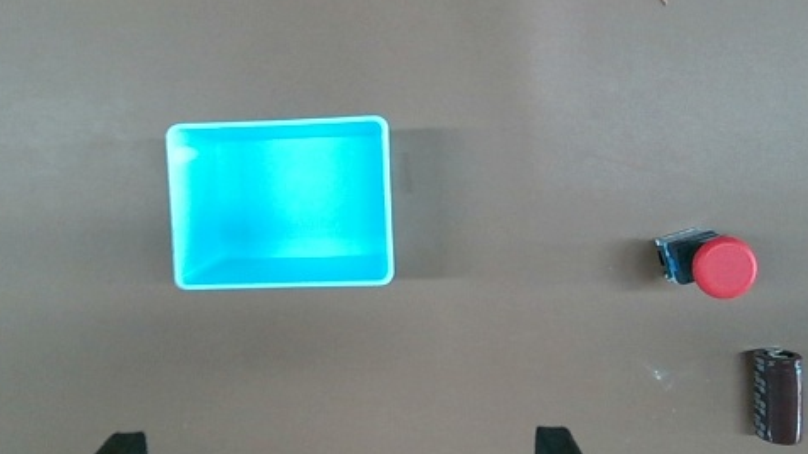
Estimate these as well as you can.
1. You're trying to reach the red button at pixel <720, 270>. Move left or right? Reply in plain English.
The answer is right.
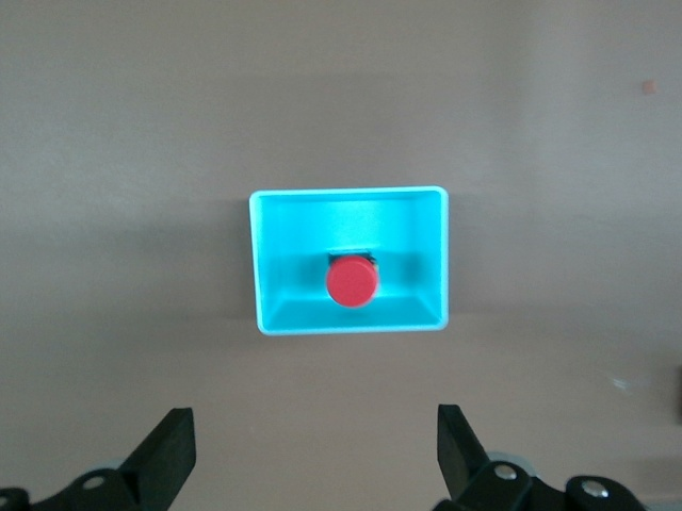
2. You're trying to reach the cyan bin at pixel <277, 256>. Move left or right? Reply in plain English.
The answer is left.
